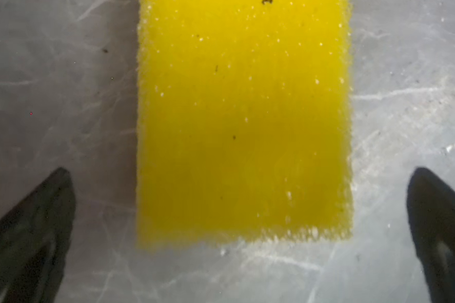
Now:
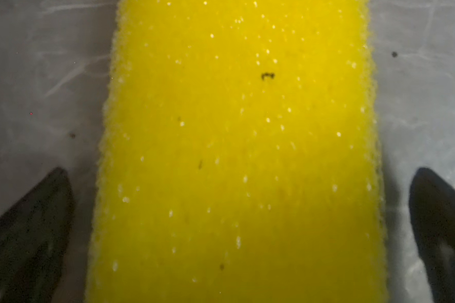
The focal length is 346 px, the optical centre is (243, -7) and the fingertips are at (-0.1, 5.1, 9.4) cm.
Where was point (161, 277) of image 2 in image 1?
[191, 146]
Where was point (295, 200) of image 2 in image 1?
[287, 92]
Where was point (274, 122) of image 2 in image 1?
[272, 36]
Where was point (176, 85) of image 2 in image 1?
[194, 10]
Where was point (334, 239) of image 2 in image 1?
[315, 116]
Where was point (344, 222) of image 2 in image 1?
[324, 105]
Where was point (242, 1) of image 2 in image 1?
out of view
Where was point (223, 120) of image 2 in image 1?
[232, 36]
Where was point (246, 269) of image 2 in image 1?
[253, 138]
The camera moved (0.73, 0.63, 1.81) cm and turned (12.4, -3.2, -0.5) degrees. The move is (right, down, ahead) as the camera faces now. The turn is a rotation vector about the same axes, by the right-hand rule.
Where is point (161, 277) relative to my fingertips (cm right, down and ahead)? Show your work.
Same point in image 1: (191, 146)
Lens distortion: small
With the camera's turn undone = (191, 146) rotated by (-12.4, 3.2, 0.5) degrees = (203, 245)
Shift in x = 203 - 161 = 42 px
Pixels from centre = 203 - 243 = -40 px
Depth = (focal length * move right - pixels from centre * move ahead) / shift = (346 * 0.73 - (-40) * 1.81) / 42 = (252.58 - (-72.4)) / 42 = 324.98 / 42 = 7.7 cm
Right of the camera ~ -1.8 cm
Down from the camera ~ 6.0 cm
Offset = (right, down, depth) - fingertips = (-1.8, 6.0, 7.7) - (-0.1, 5.1, 9.4) = (-1.7, 0.9, -1.7) cm
Between the fingers? yes
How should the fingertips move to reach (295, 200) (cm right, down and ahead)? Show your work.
Same point in image 1: (287, 92)
Lens distortion: small, but non-square pixels can throw off triangulation
Depth ~ 8.2 cm
Right of the camera ~ 1.2 cm
Down from the camera ~ 4.6 cm
Offset = (right, down, depth) - fingertips = (1.2, 4.6, 8.2) - (-0.1, 5.1, 9.4) = (1.3, -0.5, -1.2) cm
Between the fingers? maybe
